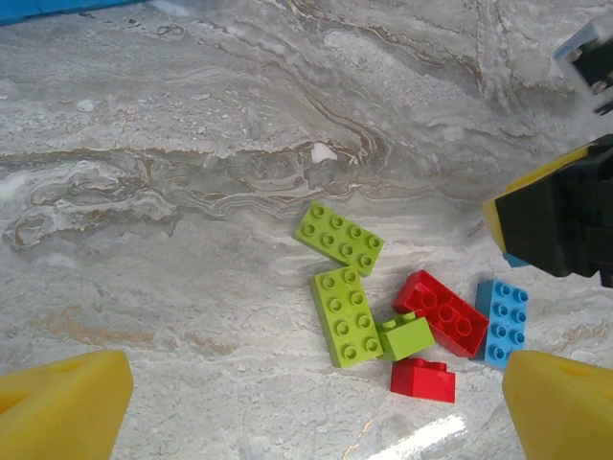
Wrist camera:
> Which is farther from the fingertips of the gripper in this image, the red plastic brick located at column 458, row 326 or the lime green brick located at column 341, row 304?
The red plastic brick.
> Is the claw left of the blue brick located at column 501, row 301? Reply YES or NO.
YES.
> In this image, should the gripper shift left or right to narrow the gap between itself and the lime-green brick located at column 405, row 334?
Right.
